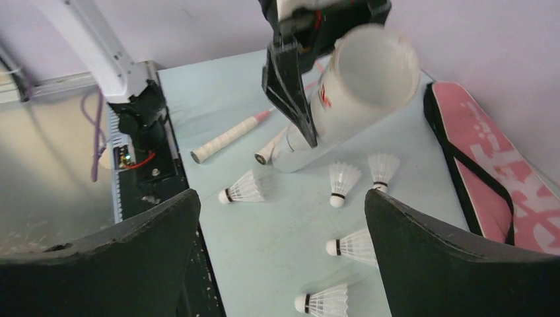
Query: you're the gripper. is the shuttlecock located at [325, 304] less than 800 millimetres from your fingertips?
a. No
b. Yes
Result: b
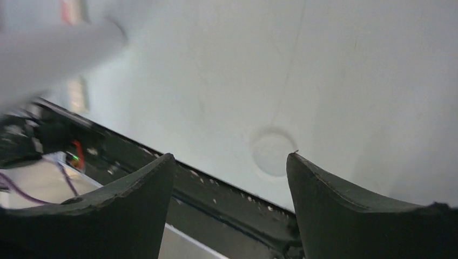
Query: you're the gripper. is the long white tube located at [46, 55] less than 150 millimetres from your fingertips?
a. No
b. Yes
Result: a
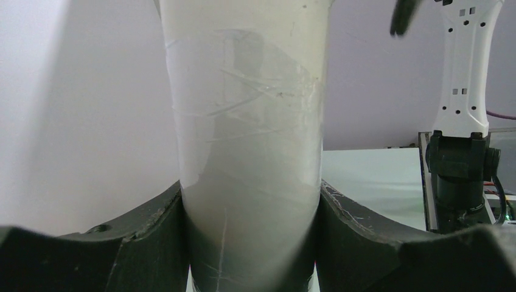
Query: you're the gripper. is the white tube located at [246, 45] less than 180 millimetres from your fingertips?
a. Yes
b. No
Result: a
